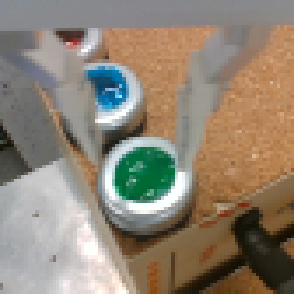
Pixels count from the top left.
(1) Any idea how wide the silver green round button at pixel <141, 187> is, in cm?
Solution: Probably around 6 centimetres.
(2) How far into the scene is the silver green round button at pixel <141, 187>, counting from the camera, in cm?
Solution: 24 centimetres.
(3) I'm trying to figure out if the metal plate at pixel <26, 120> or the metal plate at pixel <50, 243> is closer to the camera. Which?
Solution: It looks like the metal plate at pixel <50, 243> is nearer.
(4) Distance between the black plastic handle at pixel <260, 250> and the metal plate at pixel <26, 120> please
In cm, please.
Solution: Around 122 centimetres.
